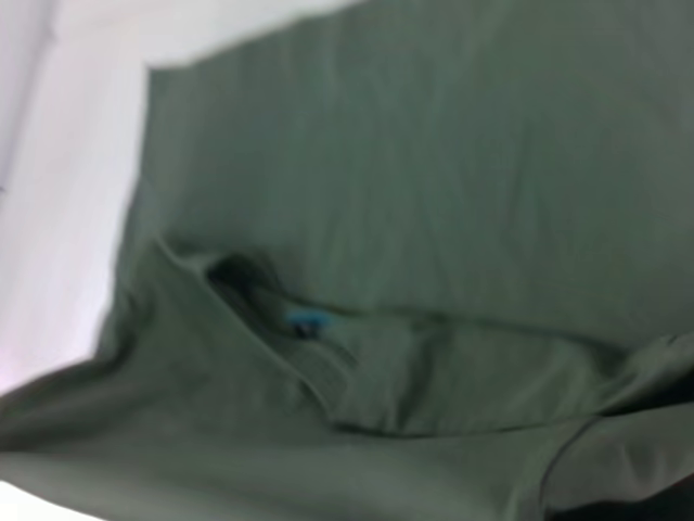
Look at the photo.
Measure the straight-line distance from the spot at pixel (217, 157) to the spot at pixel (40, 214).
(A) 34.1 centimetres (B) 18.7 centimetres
A
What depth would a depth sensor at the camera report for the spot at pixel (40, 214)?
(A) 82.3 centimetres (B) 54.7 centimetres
A
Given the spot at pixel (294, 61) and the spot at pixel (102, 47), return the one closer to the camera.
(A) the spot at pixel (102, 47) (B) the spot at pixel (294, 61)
B
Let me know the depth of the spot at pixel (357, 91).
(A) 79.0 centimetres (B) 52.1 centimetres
B
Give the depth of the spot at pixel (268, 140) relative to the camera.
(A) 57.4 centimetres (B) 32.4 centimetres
A
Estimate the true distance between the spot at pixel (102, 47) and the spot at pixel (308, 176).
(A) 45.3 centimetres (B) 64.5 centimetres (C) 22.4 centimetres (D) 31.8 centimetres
A
